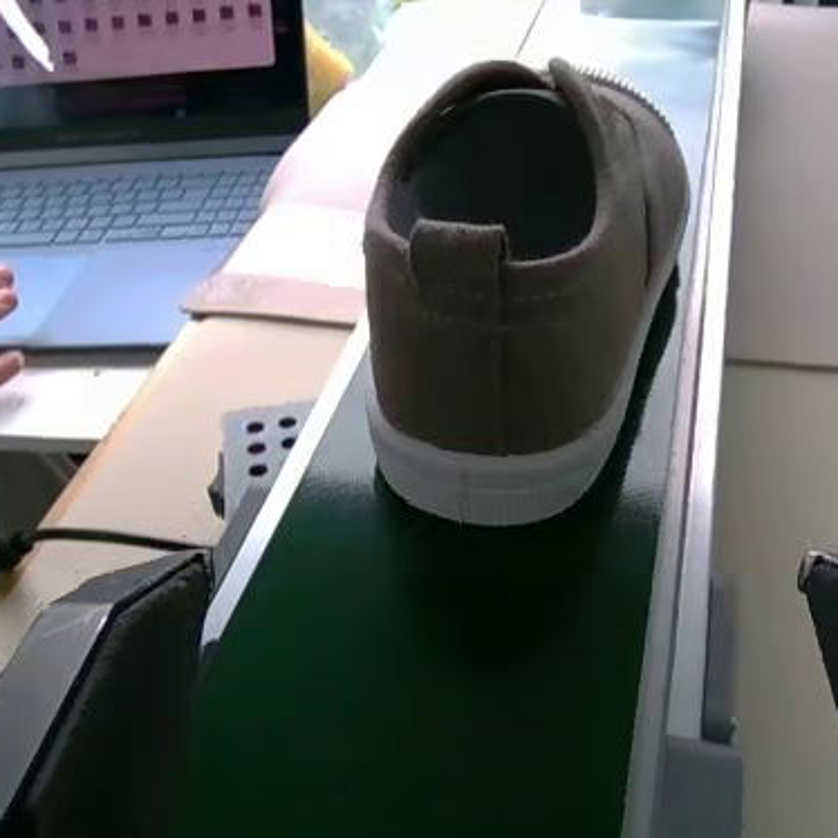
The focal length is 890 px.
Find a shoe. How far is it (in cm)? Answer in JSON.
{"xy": [509, 402], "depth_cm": 15.7}
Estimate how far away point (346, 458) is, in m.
0.197
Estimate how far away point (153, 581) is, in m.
0.089
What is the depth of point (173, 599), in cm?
9.1
